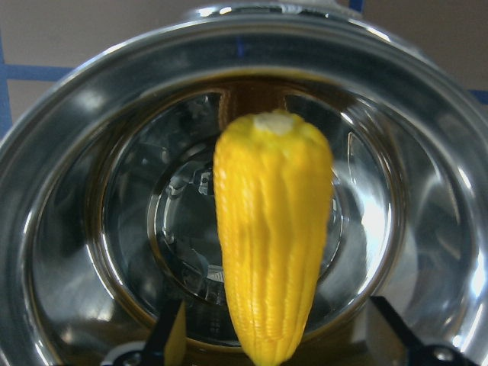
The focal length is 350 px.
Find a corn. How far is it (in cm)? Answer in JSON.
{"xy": [273, 158], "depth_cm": 14.4}
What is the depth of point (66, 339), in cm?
17.7
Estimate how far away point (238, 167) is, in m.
0.146
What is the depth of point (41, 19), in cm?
22.9
